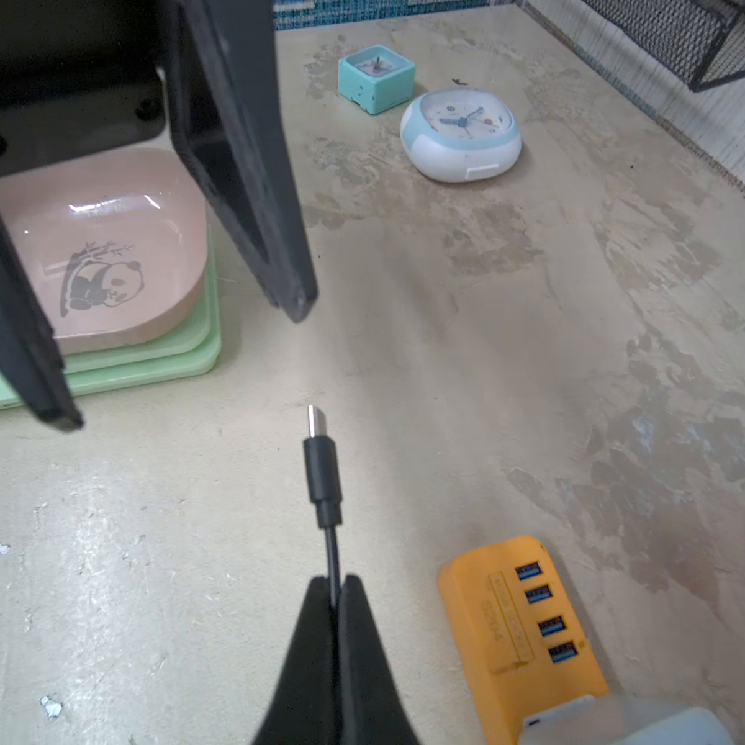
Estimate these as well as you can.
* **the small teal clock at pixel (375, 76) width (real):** 0.081 meters.
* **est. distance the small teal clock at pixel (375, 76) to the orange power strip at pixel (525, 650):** 0.462 meters.
